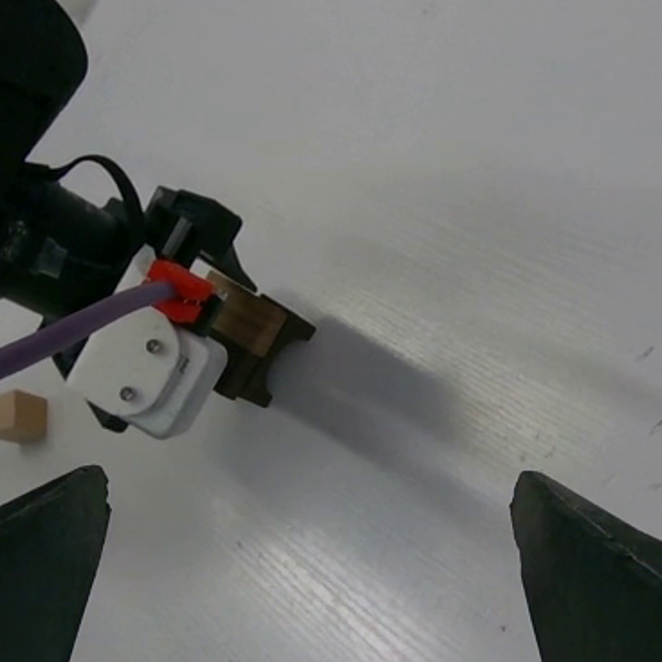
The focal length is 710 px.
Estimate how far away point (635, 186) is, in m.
0.37
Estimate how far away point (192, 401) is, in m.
0.26
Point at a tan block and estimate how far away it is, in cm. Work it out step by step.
Location: (17, 413)
Edge pixels: (18, 390), (18, 442)
Apparent span = 442 - 390 = 52 px
Real span ≈ 3.9 cm
Depth = focal length × real span / apparent span = 710 × 3.9 / 52 = 53.2 cm
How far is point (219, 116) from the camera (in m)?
0.53
